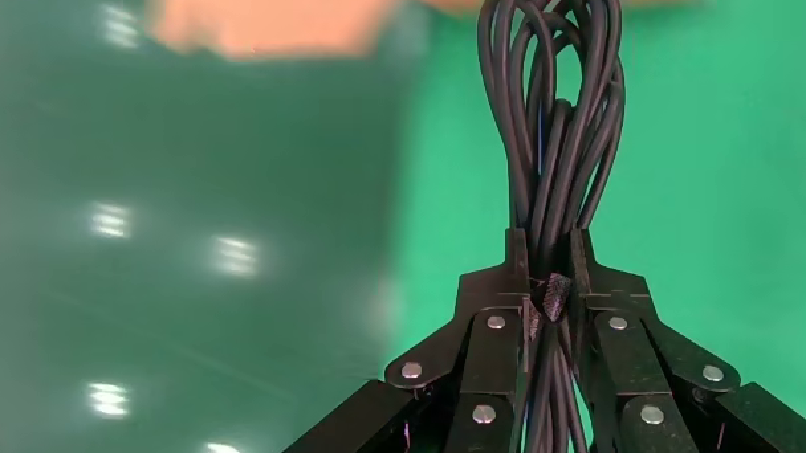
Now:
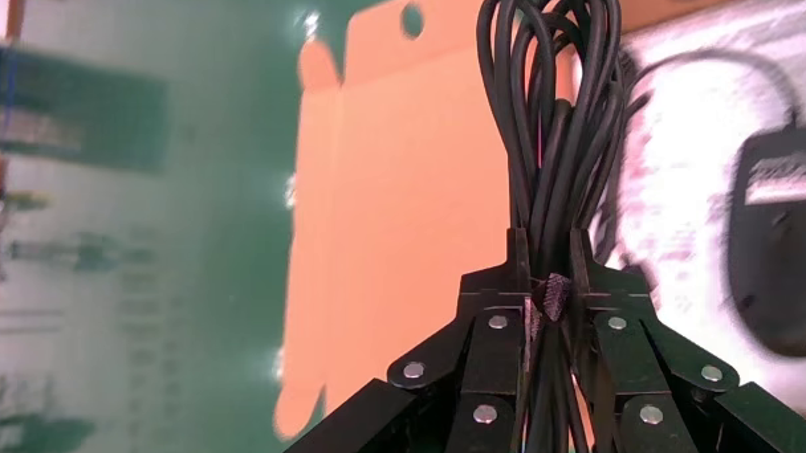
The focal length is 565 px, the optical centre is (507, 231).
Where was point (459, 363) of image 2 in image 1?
on the gripper
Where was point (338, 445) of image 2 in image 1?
on the gripper
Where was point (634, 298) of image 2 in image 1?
on the gripper
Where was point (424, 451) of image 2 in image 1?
on the gripper
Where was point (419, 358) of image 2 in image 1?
on the gripper
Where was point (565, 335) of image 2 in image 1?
moved
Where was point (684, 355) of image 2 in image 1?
on the gripper
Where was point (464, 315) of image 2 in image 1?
on the gripper
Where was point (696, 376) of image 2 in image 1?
on the gripper
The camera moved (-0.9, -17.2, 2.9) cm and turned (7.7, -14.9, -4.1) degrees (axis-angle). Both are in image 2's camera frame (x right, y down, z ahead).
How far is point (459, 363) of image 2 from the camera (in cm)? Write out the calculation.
In image 1: it moves with the camera, so can't triangulate
Estimated depth: about 10.9 cm
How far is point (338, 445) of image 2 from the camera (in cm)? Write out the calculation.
In image 1: it moves with the camera, so can't triangulate
Estimated depth: about 8.7 cm
